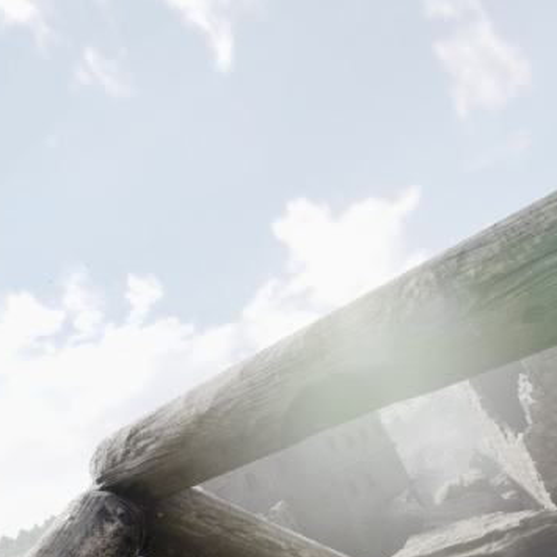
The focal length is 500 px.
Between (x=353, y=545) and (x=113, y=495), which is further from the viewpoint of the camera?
(x=353, y=545)

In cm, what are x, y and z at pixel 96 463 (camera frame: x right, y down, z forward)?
(-91, 97, 267)

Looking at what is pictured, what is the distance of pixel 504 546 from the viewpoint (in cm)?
1567

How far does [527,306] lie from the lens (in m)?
1.42

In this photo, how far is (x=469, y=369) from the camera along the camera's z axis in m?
1.60

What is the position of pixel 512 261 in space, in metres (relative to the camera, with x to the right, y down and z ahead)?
(0.72, -0.05, 1.46)

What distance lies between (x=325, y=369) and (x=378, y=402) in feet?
0.96

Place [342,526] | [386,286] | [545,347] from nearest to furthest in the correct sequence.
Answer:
[545,347] < [386,286] < [342,526]

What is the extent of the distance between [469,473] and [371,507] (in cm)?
1174

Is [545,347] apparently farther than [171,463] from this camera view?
No

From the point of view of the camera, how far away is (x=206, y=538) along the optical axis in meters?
2.83

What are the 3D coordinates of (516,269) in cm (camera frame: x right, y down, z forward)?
(73, -2, 145)

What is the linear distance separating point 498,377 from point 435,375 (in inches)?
1005

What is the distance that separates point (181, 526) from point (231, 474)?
27296 mm

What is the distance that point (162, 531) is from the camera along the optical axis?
2.68 m

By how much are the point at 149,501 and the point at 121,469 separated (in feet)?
0.83

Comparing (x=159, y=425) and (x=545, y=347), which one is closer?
(x=545, y=347)

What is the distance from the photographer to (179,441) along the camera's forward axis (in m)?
2.29

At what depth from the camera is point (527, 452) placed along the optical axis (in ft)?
59.2

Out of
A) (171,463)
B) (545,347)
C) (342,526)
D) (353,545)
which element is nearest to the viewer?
(545,347)

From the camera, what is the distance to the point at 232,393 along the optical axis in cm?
214

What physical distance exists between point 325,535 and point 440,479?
4788 cm

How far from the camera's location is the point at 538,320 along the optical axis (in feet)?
4.69
